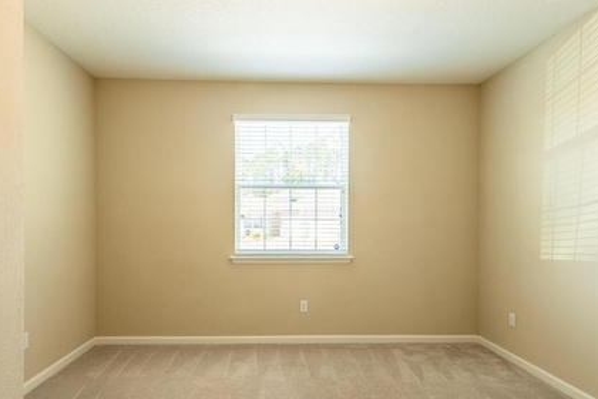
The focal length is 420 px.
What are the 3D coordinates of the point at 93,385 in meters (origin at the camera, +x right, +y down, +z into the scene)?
(-1.56, 1.41, 3.01)

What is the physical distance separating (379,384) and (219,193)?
2.32 meters

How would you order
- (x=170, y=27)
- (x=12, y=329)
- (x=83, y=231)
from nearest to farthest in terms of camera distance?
(x=12, y=329), (x=170, y=27), (x=83, y=231)

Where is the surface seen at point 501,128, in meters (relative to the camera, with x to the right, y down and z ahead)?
(1.90, -0.65, 4.01)

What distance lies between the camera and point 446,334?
4275mm

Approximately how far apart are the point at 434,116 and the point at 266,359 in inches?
116

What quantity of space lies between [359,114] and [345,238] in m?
1.28

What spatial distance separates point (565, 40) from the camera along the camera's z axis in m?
3.19

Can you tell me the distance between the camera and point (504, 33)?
10.8ft

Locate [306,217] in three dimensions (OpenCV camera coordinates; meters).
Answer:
(0.07, 0.19, 4.28)

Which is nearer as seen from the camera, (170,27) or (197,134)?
(170,27)

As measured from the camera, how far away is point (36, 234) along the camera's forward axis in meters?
3.07

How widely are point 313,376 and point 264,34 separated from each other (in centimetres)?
270

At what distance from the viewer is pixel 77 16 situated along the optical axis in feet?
9.72

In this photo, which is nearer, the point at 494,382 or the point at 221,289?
the point at 494,382

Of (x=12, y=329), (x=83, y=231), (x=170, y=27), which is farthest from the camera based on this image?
(x=83, y=231)

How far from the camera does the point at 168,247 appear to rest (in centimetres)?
416

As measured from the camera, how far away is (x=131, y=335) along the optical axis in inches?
161

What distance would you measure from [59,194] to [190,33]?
5.58 feet

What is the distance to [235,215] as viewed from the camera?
4215mm

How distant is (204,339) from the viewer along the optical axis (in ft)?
13.5

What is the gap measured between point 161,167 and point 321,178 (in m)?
1.62
